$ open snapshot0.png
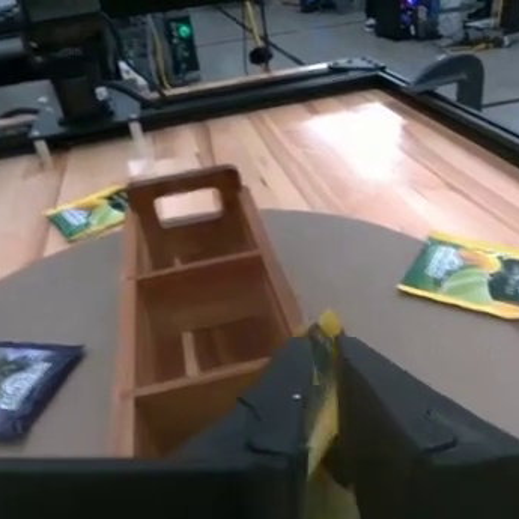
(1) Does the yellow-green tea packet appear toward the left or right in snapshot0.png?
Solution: Left
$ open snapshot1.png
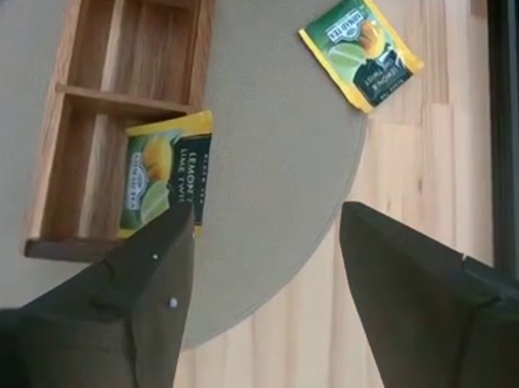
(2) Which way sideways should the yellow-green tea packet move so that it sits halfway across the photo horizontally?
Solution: Right
